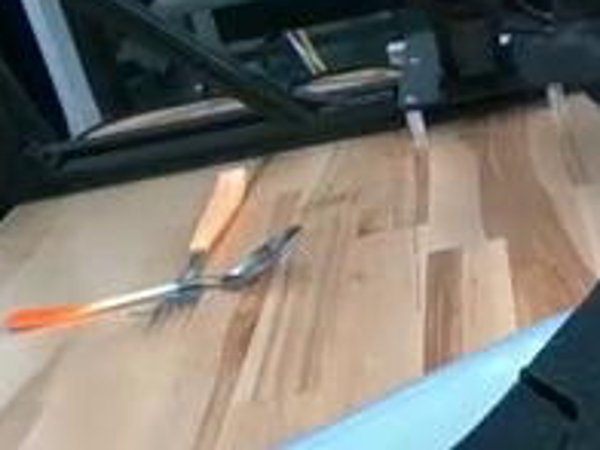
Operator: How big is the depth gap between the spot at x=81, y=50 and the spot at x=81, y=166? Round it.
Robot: Depth difference is 288 cm.
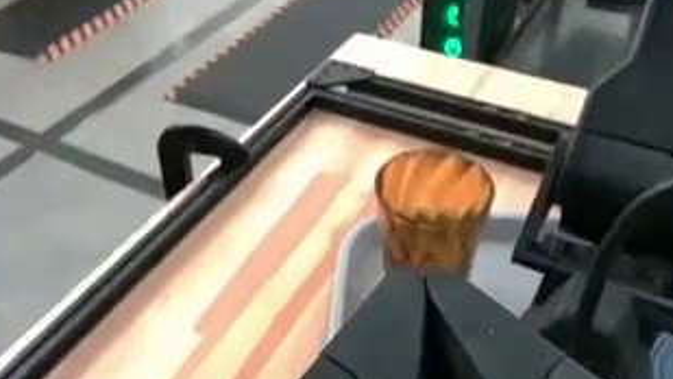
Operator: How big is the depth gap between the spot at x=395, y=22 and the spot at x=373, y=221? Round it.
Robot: Depth difference is 228 cm.
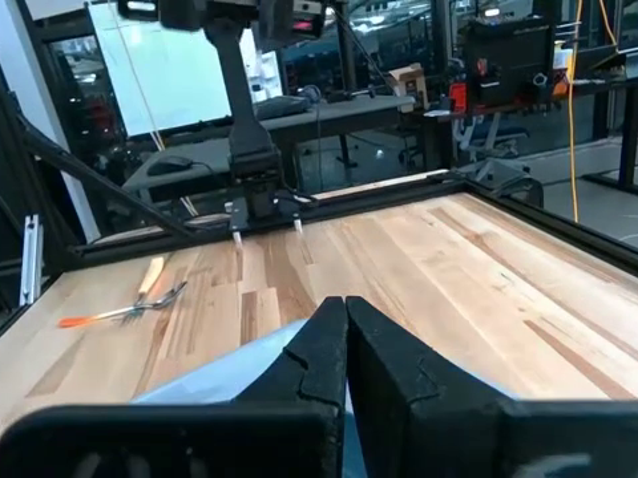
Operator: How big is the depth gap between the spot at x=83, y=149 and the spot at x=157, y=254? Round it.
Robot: Depth difference is 271 cm.
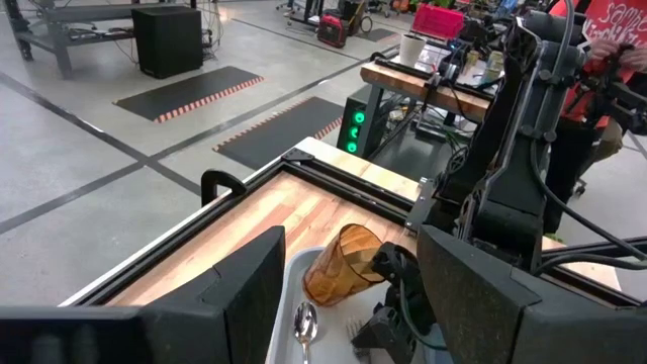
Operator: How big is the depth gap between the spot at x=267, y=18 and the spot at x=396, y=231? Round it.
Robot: Depth difference is 524 cm.
